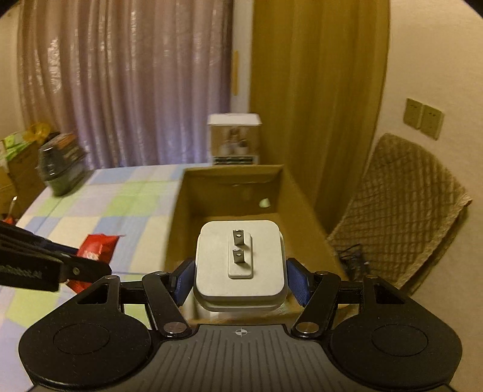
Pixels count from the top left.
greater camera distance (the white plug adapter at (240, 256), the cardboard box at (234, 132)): the cardboard box
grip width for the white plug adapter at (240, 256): 5.1 cm
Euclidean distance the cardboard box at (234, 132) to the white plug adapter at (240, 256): 48.3 cm
